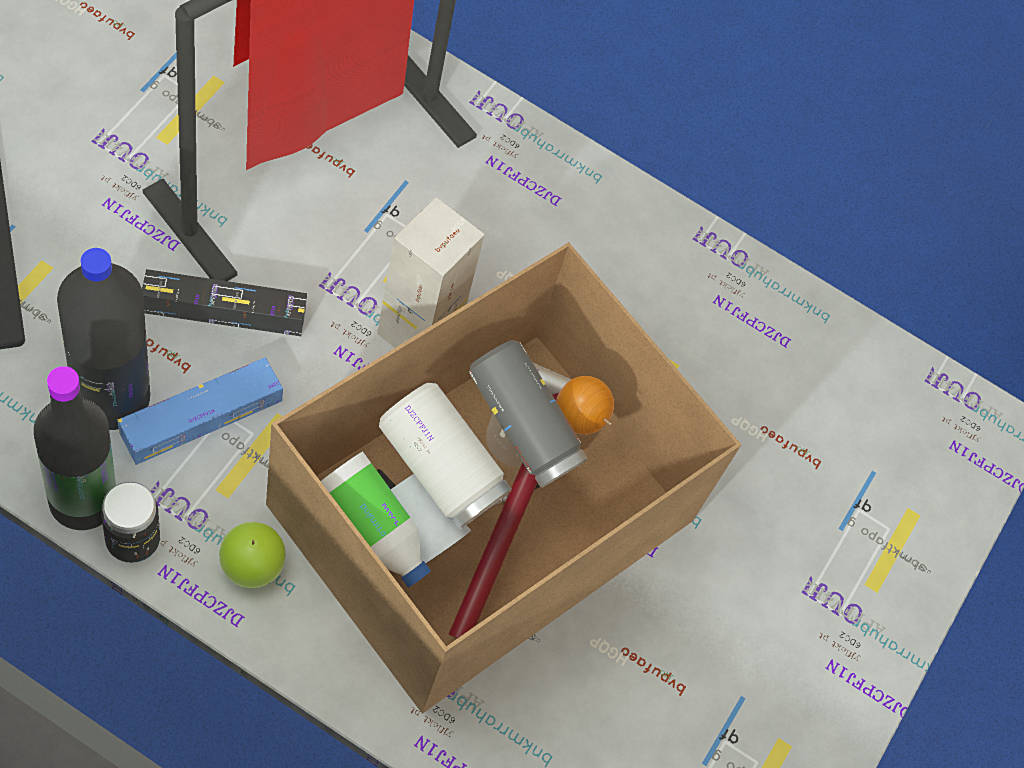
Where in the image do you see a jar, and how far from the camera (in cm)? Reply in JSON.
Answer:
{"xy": [527, 412], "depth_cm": 189.2}

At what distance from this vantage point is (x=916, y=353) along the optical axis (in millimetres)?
2247

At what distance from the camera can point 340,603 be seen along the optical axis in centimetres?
198.3

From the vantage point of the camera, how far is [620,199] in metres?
2.284

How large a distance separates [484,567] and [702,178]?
154.8 centimetres

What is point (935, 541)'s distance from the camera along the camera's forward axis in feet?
6.996

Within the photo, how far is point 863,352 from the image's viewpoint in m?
2.236

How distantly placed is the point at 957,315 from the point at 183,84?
1844 mm

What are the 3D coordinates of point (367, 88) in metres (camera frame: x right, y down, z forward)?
(-0.173, -0.353, 2.122)

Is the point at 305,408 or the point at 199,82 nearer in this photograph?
the point at 305,408

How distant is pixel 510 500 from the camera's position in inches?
77.86

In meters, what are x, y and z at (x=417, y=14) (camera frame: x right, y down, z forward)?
(-0.182, -0.710, 3.410)

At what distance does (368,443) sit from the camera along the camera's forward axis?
2075 mm

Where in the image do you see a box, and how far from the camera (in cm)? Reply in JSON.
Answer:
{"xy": [200, 410], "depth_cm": 202.6}

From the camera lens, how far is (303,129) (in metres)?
2.094

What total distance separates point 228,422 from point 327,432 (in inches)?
6.39

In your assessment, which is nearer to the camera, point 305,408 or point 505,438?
point 305,408

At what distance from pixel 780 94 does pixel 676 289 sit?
1335mm

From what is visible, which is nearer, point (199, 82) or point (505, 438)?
point (505, 438)
